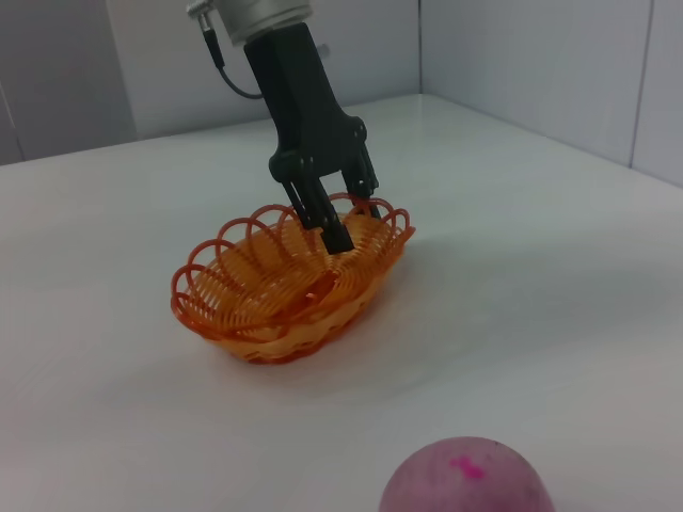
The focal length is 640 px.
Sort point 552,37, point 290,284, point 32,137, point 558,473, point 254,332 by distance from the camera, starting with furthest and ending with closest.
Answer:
point 32,137, point 552,37, point 290,284, point 254,332, point 558,473

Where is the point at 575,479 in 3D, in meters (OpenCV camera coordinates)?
(0.099, 0.097, 0.284)

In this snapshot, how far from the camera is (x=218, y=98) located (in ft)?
2.71

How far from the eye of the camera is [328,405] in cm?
33.8

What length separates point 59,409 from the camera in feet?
1.16

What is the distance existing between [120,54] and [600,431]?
2.235 ft

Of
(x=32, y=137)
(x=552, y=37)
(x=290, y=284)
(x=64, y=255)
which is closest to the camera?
(x=290, y=284)

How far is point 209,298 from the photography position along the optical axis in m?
0.41

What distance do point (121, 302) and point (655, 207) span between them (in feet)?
1.38

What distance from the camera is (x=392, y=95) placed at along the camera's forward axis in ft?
3.00

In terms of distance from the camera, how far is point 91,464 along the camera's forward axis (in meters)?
0.31

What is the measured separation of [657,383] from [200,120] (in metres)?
0.65

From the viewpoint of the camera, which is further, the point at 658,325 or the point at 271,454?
the point at 658,325

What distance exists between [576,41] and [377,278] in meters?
0.38

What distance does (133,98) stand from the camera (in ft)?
2.60

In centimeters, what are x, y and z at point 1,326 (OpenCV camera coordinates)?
(-23.1, 4.6, 43.5)

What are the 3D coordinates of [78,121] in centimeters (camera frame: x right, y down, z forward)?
(-42.3, -21.4, 102.2)

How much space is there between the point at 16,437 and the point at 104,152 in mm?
512

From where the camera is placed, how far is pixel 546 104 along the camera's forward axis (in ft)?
2.26

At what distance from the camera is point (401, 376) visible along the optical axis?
0.36 meters

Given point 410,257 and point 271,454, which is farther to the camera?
point 410,257

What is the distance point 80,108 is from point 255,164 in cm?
45.3
